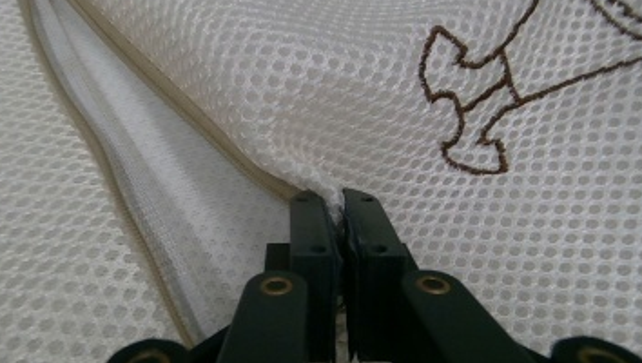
Depth ordering question: the surface at [555, 89] in front of the surface at [566, 314] relative to the camera?
no
Would the surface at [289, 278] be farther from the viewpoint than the surface at [508, 287]?
no
Estimate the extra distance from the camera to the surface at [367, 153] compared with the surface at [243, 58]. Use cm.
2.6 cm
Could you estimate how far the surface at [595, 291] is from the camera? Use cm.
12.6 cm
Say how far the surface at [367, 153] is from the surface at [243, 58]. Use cm.
5.7 cm
Distance between the surface at [595, 291] and the surface at [555, 89] please
Use cm.
7.7 cm
